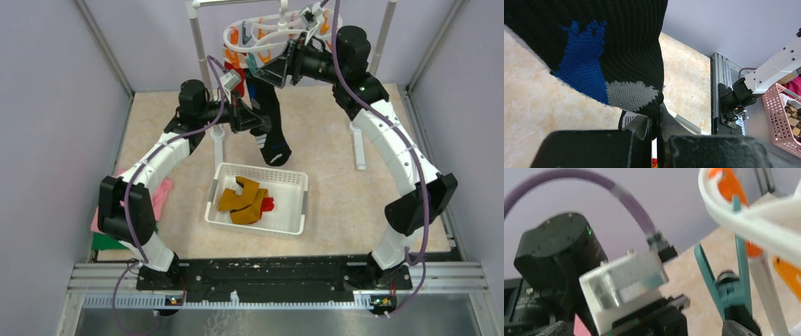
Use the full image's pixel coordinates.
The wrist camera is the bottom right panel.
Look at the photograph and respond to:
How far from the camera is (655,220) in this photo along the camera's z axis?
819 mm

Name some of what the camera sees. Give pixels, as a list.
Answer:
- teal clip (728, 288)

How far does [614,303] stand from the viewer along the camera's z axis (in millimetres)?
201

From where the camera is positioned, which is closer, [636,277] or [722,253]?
[636,277]

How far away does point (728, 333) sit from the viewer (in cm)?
13.3

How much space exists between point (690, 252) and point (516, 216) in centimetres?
41.0

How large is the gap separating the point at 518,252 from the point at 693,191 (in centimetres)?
60.6

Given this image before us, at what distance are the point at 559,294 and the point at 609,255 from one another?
541mm

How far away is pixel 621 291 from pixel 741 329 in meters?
0.09

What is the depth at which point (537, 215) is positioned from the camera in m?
0.71

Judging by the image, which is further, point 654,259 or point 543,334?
point 654,259

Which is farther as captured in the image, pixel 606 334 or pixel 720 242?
pixel 720 242

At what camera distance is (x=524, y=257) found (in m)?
0.26

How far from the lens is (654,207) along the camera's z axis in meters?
0.80

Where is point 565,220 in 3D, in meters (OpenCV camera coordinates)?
(-0.075, -0.026, 0.281)

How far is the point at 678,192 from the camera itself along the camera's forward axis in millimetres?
802

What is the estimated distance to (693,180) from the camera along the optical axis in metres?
0.80

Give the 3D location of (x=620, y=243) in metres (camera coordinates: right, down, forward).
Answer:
(-0.080, -0.019, 0.817)
